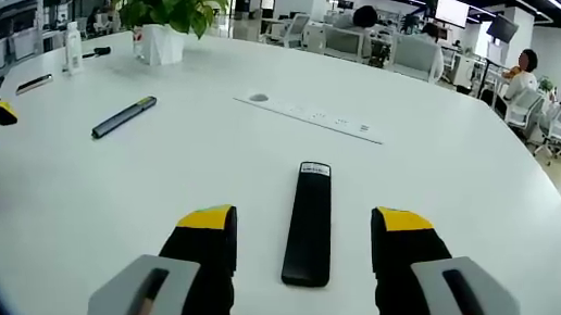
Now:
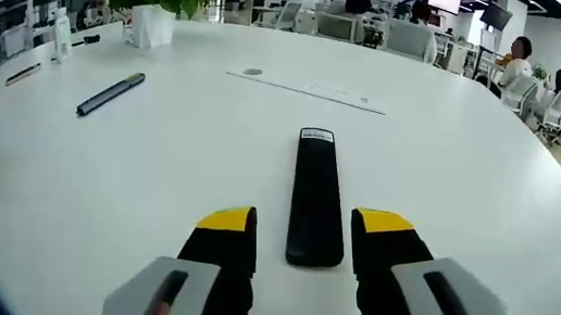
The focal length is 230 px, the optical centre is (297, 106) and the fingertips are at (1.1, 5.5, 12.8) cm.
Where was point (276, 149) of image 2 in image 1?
[276, 179]
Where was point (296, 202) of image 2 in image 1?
[293, 231]
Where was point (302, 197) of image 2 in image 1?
[299, 224]
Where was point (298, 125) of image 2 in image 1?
[298, 158]
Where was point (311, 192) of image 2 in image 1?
[307, 220]
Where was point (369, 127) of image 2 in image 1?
[367, 157]
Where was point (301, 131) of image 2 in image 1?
[301, 165]
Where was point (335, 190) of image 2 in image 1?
[327, 222]
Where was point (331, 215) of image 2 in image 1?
[322, 242]
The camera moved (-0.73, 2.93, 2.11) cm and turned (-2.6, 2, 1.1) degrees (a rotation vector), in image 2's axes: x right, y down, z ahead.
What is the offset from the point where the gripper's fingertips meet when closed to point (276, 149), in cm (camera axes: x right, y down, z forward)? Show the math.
Match in image 1: (276, 179)
Lens distortion: too large to triangulate
Estimated depth ≈ 22.9 cm
Right of the camera = (x − centre x) × depth ÷ focal length = (276 − 297) × 22.9 ÷ 230 = -2.1 cm
Down from the camera = (y − centre y) × depth ÷ focal length = (149 − 106) × 22.9 ÷ 230 = 4.3 cm
From the fingertips = (right, down, depth) − fingertips = (-2.1, 4.3, 22.9) − (1.1, 5.5, 12.8) = (-3.2, -1.2, 10.1) cm
Between the fingers? no
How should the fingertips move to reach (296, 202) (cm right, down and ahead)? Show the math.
Match in image 1: (293, 231)
Lens distortion: too large to triangulate
Estimated depth ≈ 15.9 cm
Right of the camera ≈ -0.1 cm
Down from the camera ≈ 7.1 cm
From the fingertips = (right, down, depth) − fingertips = (-0.1, 7.1, 15.9) − (1.1, 5.5, 12.8) = (-1.2, 1.6, 3.1) cm
Between the fingers? no
